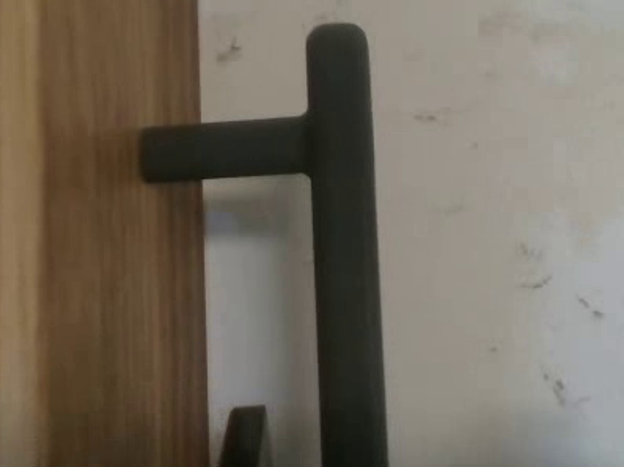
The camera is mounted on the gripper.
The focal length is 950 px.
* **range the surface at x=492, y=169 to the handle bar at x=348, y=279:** 79 mm
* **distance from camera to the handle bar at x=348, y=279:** 222 mm
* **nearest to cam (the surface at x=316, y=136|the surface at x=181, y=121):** The surface at x=316, y=136
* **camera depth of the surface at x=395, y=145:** 286 mm
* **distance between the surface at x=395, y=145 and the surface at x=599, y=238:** 65 mm
